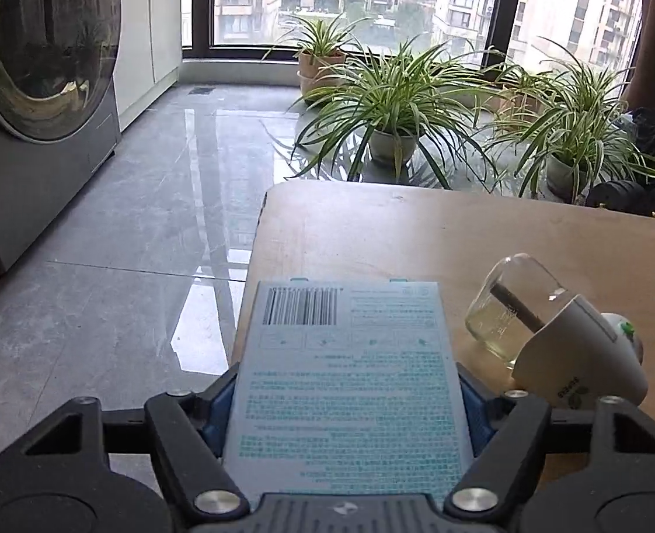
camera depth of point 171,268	813 mm
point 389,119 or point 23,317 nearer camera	Point 23,317
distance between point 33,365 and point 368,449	728 mm
